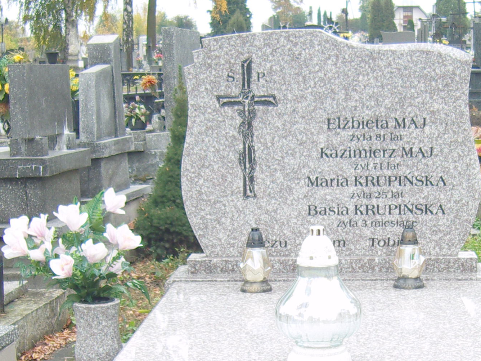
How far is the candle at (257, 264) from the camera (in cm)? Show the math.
Edge pixels: (256, 226), (255, 293)
True size ≈ 21.9 cm
Size in the image = √((256 − 255)² + (293 − 226)²) = 67 px
Focal length ≈ 1150 px
Distance from the camera = focal length × true size ÷ size in the image = 1150 × 21.9 ÷ 67 = 375.9 cm
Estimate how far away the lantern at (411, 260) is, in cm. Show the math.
Edge pixels: (410, 223), (409, 289)
True size ≈ 21.6 cm
Size in the image = √((410 − 409)² + (289 − 223)²) = 66 px
Distance from the camera = focal length × true size ÷ size in the image = 1150 × 21.6 ÷ 66 = 376.4 cm
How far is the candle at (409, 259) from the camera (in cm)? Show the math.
Edge pixels: (409, 223), (409, 289)
True size ≈ 21.4 cm
Size in the image = 289 − 223 = 66 px
Distance from the camera = focal length × true size ÷ size in the image = 1150 × 21.4 ÷ 66 = 372.9 cm
